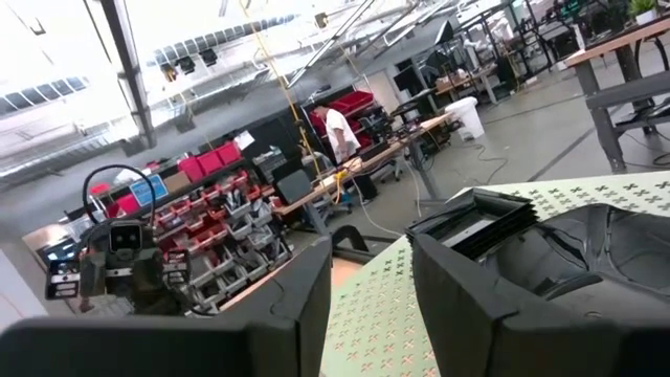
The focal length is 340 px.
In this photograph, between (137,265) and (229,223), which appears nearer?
(137,265)

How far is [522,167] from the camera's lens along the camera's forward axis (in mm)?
3075

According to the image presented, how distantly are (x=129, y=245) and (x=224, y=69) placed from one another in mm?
4308

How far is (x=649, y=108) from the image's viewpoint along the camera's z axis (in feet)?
7.270

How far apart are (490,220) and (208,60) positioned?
450.8 centimetres

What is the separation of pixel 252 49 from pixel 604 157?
4.012m

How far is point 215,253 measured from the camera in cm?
226.6

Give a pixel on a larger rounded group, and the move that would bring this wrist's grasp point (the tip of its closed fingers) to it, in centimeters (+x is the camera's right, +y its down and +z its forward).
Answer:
[597,257], offset (8.6, 0.6, 1.5)

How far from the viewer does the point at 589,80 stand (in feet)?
7.177

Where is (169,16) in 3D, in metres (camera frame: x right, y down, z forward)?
(-1.626, -1.698, 3.275)

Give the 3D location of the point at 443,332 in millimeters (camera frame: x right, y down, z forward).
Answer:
(26, 35, 83)

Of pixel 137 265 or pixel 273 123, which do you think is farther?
pixel 273 123

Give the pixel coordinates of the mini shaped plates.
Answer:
[476, 226]

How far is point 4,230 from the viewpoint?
3919mm

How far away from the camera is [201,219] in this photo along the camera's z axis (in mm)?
2258

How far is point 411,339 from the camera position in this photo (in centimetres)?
18.0

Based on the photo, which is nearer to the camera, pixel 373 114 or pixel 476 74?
pixel 373 114

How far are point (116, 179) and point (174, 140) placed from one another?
3.211ft

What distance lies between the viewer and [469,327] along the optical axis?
70mm
